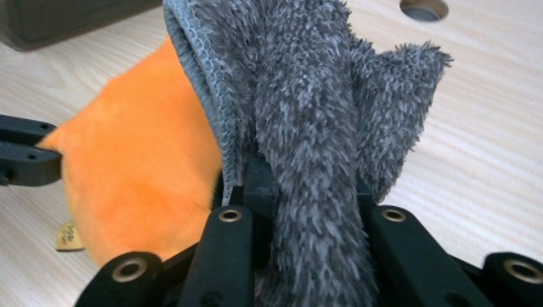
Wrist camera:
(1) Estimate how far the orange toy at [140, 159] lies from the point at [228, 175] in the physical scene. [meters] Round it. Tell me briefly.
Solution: Close to 0.06 meters.
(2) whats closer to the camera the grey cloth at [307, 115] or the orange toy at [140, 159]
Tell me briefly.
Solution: Looks like the grey cloth.
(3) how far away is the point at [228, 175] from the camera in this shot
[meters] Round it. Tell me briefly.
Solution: Roughly 0.10 meters.
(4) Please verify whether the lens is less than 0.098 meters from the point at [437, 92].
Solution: nope
